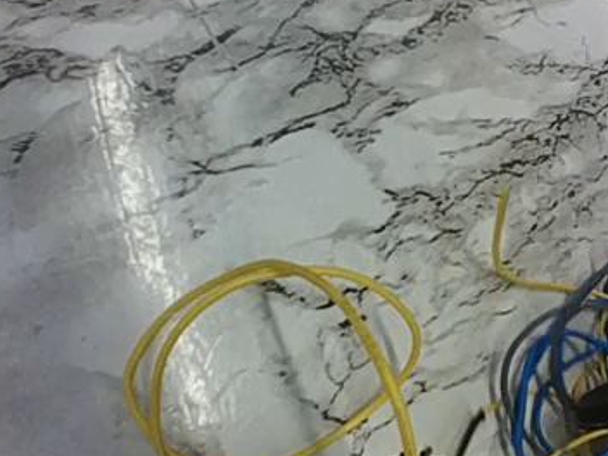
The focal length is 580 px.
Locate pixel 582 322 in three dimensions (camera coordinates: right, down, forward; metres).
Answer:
(0.080, 0.029, 0.155)

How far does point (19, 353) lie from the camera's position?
0.370ft

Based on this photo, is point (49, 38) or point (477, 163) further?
point (477, 163)

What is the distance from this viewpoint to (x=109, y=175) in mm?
125

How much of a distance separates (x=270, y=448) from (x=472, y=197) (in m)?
0.083

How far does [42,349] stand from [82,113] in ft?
0.170

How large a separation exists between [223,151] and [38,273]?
0.050 m

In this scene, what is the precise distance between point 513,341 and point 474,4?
101 millimetres

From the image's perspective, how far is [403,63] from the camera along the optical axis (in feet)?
0.498

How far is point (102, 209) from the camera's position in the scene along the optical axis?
4.85 inches

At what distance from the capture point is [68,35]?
12.6cm

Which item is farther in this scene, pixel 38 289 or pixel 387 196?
pixel 387 196

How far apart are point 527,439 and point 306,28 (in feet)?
0.408

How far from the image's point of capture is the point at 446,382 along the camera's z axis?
14.0 centimetres

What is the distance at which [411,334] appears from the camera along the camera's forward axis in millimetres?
139

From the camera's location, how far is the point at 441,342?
141 millimetres

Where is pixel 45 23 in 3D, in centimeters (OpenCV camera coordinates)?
(-6.3, -4.6, 12.5)

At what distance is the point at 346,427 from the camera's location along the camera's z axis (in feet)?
0.429

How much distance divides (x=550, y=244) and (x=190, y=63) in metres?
0.110

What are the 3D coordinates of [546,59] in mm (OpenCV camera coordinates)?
(76, -54, 168)
